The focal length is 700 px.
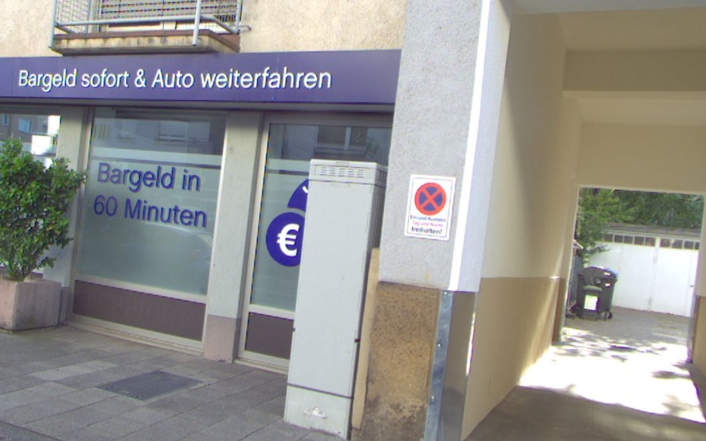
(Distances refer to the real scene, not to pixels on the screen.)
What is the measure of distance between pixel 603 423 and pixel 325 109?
383 centimetres

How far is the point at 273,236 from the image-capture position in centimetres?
679

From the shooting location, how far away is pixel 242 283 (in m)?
6.80

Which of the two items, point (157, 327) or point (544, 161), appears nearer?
point (157, 327)

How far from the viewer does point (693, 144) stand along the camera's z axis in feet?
45.4

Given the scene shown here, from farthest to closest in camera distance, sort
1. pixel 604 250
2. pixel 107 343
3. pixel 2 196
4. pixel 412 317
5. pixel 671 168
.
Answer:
pixel 604 250 → pixel 671 168 → pixel 107 343 → pixel 2 196 → pixel 412 317

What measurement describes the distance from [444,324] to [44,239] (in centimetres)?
450

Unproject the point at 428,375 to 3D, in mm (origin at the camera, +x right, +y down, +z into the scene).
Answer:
(477, 982, 4652)

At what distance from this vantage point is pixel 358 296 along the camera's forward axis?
4.93m

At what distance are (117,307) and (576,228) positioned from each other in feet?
33.2

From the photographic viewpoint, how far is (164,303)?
7129 mm

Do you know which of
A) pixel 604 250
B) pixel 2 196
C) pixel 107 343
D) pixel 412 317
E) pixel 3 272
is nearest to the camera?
pixel 412 317

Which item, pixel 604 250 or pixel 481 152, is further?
pixel 604 250

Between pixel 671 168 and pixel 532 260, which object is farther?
pixel 671 168

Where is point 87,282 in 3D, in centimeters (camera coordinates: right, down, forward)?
(-300, 67, 750)

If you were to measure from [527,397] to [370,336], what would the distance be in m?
3.51

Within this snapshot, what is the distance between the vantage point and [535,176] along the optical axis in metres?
7.90

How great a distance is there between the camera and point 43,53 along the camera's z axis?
25.8 feet

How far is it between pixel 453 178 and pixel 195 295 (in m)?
3.37

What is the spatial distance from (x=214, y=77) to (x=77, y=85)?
1670 mm

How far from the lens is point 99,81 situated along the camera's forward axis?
694 centimetres

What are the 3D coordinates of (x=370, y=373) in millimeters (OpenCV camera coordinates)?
(110, 1014, 4824)

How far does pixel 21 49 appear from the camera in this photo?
7968 millimetres
